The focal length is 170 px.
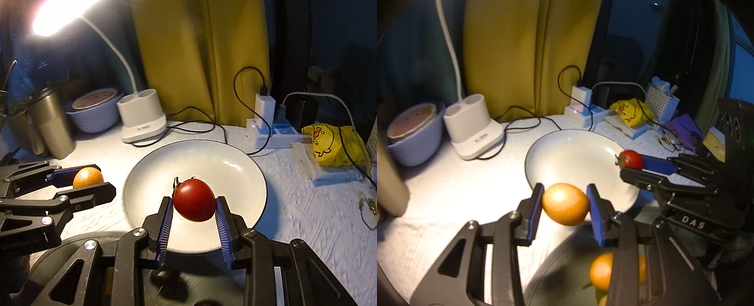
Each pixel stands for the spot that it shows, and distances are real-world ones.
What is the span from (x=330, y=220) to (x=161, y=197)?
239mm

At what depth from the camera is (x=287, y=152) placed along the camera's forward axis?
0.871 feet

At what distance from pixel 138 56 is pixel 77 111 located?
182mm

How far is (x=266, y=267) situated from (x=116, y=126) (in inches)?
16.64

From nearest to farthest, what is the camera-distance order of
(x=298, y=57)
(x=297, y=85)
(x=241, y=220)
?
1. (x=241, y=220)
2. (x=298, y=57)
3. (x=297, y=85)

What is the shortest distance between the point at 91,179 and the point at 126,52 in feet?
0.94

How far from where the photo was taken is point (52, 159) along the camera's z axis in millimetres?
294

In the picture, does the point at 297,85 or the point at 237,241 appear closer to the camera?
the point at 237,241

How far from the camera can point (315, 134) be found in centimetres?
21.9

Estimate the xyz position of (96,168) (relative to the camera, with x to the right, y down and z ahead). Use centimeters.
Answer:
(-9.8, 1.6, 15.6)

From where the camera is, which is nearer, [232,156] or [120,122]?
[232,156]

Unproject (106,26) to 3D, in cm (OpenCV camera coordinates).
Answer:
(-15.5, -23.7, 21.7)

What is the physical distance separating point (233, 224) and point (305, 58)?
37.2cm

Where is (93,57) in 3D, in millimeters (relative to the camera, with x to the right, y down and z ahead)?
(-275, -276, 364)

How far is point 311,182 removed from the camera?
20.5 cm

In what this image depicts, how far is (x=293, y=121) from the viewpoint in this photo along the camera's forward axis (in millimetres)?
279

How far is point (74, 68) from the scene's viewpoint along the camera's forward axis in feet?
1.18

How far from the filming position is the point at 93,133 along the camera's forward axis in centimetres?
37.7

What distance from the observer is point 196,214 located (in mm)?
111

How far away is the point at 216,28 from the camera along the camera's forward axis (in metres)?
0.23

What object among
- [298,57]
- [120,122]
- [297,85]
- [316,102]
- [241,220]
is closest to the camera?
[241,220]

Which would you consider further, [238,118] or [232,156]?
[238,118]

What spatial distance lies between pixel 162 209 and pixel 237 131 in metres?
0.28
